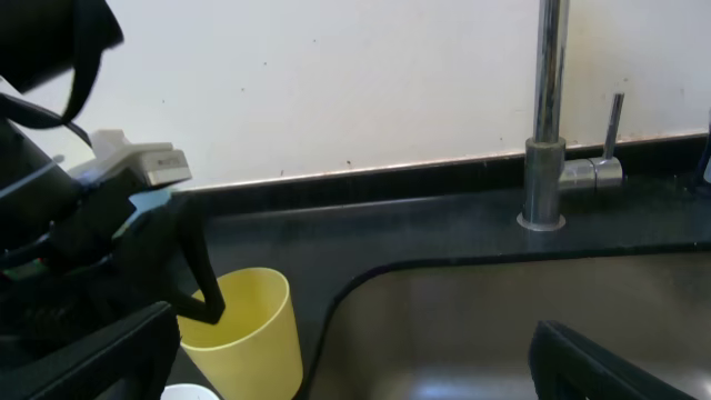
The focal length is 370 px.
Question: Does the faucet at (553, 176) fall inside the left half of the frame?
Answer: No.

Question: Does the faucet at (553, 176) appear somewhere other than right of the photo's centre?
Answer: No.

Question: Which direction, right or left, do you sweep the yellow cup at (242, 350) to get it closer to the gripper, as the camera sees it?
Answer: Right.

